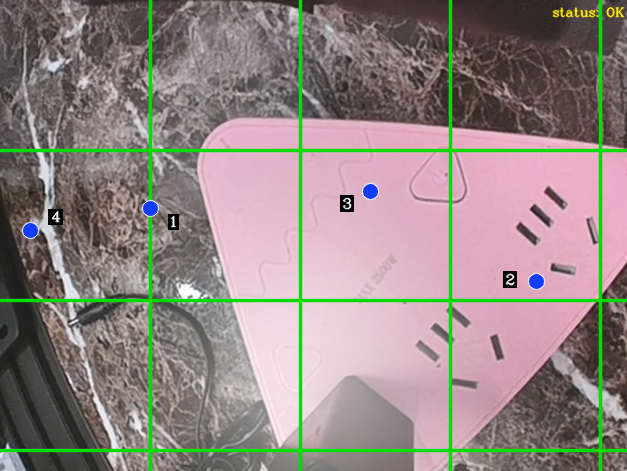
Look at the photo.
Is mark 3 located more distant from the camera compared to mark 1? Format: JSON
{"result": false}
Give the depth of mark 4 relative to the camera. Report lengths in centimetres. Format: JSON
{"result_cm": 23.0}
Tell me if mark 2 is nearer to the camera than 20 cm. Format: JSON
{"result": true}
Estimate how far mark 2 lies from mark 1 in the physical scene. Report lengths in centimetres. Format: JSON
{"result_cm": 15.9}
